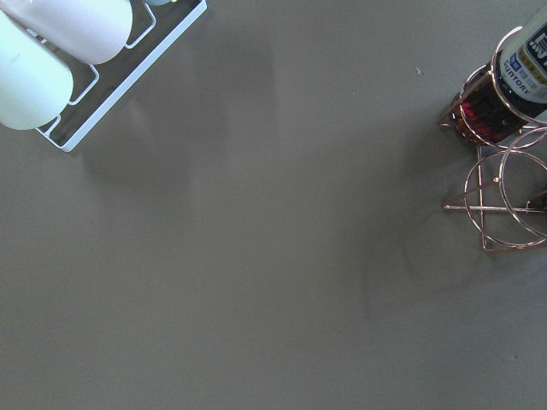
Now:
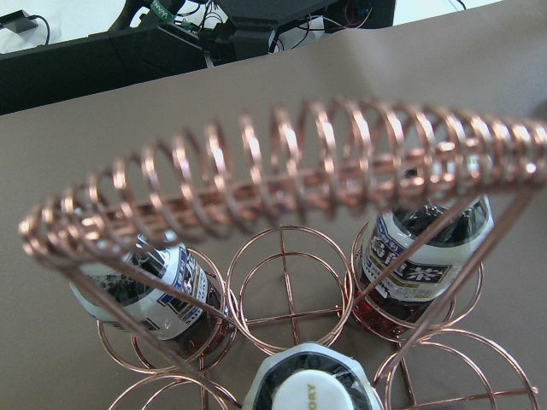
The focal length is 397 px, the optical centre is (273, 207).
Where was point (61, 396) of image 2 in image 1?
[356, 160]
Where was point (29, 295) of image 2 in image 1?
[317, 72]
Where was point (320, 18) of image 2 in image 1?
out of view
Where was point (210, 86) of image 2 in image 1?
out of view
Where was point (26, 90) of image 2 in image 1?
out of view
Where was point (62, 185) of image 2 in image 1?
out of view
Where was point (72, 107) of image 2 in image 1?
out of view
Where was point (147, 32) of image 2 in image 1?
out of view
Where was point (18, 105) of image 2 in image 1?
out of view
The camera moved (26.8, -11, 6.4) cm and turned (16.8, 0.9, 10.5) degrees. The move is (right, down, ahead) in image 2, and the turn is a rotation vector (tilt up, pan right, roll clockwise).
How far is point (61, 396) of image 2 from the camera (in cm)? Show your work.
Same point in image 1: (356, 160)
Lens distortion: small
With the camera's turn undone = (356, 160) rotated by (-16.8, -0.9, -10.5) degrees = (351, 263)
Disparity in x = 351 - 61 = 290 px
Pixels from centre = 351 - 273 = 78 px
Depth = (focal length * move right - pixels from centre * move ahead) / disparity = (397 * 26.8 - 78 * 6.4) / 290 = (10639.6 - 499.2) / 290 = 10140.4 / 290 = 35.0 cm
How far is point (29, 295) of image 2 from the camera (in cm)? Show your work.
Same point in image 1: (317, 72)
Lens distortion: small
With the camera's turn undone = (317, 72) rotated by (-16.8, -0.9, -10.5) degrees = (295, 188)
Disparity in x = 295 - 29 = 266 px
Pixels from centre = 295 - 273 = 22 px
Depth = (focal length * move right - pixels from centre * move ahead) / disparity = (397 * 26.8 - 22 * 6.4) / 266 = (10639.6 - 140.8) / 266 = 10498.8 / 266 = 39.5 cm
